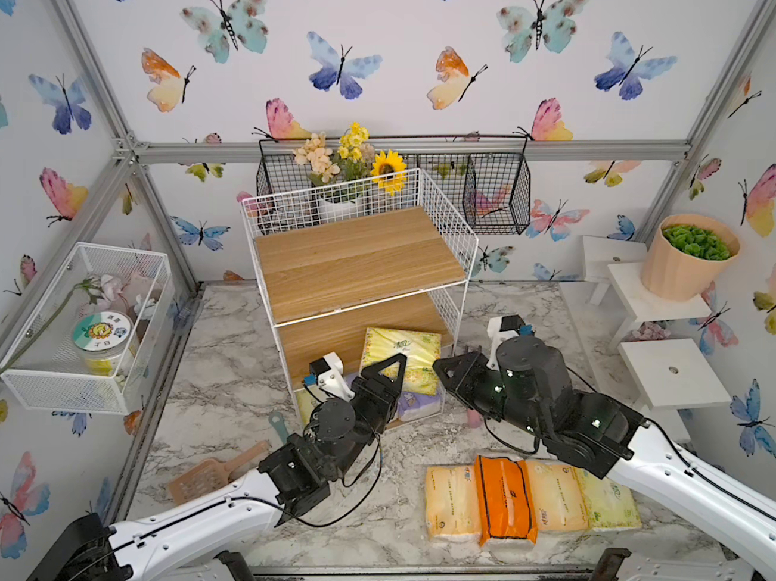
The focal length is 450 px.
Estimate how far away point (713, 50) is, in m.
0.816
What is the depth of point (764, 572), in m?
0.424
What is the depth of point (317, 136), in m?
0.852
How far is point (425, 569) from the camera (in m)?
0.810
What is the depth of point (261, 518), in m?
0.526
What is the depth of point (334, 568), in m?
0.809
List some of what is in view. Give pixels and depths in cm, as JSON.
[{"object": "pink pot with green plant", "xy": [686, 256], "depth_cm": 79.1}, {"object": "artificial pink rose stem", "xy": [134, 293], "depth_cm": 80.0}, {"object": "artificial flower bouquet in pot", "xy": [343, 169], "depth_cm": 86.6}, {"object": "round green-lidded jar", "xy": [101, 337], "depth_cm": 66.1}]
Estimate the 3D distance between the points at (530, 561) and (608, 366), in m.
0.481
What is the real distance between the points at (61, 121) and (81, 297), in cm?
31.7
